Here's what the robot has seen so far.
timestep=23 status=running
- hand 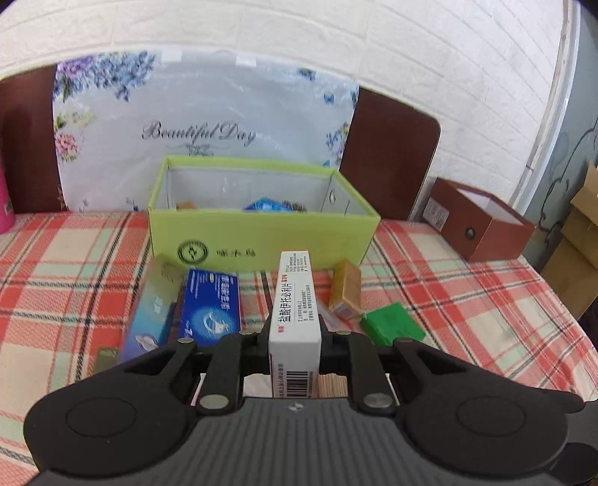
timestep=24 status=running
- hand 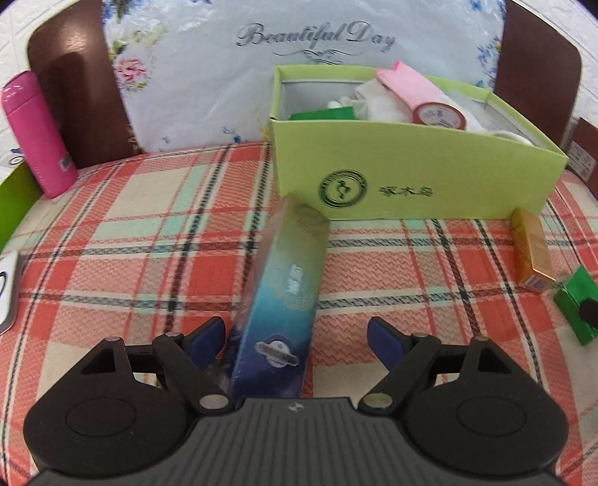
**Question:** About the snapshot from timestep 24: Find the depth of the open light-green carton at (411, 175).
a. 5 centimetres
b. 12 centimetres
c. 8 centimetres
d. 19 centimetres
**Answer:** d

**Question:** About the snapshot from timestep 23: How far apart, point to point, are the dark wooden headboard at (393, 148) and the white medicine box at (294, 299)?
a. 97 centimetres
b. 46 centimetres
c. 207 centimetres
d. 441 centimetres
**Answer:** b

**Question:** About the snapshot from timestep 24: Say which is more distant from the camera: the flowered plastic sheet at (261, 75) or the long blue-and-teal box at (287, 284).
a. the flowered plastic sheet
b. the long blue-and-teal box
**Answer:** a

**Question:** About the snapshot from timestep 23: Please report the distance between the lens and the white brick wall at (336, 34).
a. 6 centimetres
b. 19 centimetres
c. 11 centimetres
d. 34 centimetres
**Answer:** d

